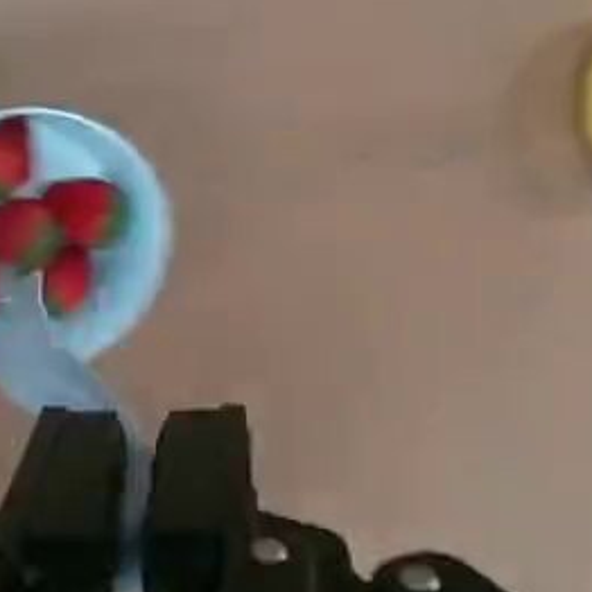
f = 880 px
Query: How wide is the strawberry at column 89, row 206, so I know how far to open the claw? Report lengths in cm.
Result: ~3.3 centimeters
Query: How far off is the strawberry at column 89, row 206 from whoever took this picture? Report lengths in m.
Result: ~0.386 meters
